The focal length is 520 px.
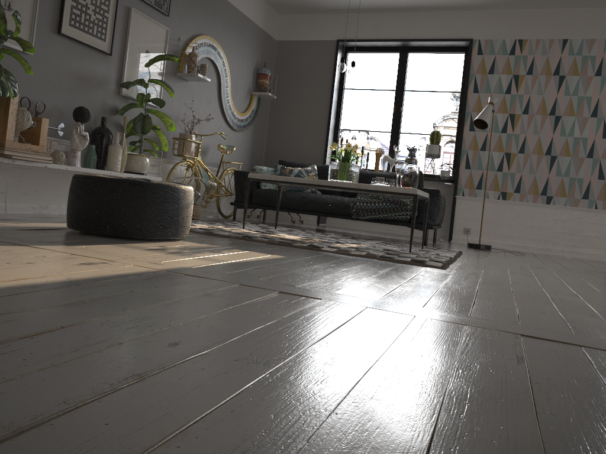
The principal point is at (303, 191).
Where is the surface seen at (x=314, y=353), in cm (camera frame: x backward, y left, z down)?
(-115, -3, 36)

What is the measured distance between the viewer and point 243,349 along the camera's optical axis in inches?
44.1

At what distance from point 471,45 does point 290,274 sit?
543 cm

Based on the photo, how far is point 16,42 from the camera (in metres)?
3.69

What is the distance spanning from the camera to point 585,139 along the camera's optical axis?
623 cm

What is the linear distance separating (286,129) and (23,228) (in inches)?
196

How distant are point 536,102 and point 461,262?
11.5ft

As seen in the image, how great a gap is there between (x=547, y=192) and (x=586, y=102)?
1157 millimetres

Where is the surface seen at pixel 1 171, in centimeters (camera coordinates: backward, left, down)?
(-369, 213, -14)

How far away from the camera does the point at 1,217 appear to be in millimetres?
3362

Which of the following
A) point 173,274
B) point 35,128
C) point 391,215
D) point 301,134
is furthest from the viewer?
point 301,134

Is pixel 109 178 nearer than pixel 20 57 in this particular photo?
Yes

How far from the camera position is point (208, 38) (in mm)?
5933

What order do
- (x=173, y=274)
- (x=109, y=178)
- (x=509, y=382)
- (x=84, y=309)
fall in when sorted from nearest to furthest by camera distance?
(x=509, y=382) → (x=84, y=309) → (x=173, y=274) → (x=109, y=178)

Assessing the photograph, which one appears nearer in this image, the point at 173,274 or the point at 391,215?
the point at 173,274

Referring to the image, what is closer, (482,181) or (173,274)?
(173,274)

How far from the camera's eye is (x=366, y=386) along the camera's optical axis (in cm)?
97

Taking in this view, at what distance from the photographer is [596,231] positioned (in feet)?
20.1

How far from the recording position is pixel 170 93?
191 inches

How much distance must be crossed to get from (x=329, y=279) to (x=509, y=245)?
15.8ft

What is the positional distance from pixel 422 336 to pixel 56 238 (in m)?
1.98

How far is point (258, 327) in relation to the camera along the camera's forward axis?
1320mm

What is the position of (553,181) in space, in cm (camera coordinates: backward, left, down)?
(-632, -303, -12)
